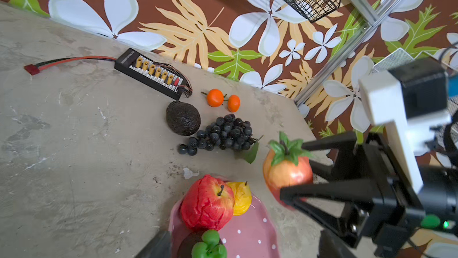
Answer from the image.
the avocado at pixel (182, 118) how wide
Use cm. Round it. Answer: 7 cm
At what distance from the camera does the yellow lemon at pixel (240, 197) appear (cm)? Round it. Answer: 32 cm
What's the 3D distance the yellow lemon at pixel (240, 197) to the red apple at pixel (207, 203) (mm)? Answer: 75 mm
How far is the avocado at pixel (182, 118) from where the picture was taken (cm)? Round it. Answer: 36 cm
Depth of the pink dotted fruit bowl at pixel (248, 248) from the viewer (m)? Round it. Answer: 0.32 m
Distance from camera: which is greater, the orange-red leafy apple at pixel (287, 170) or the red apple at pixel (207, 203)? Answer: the red apple
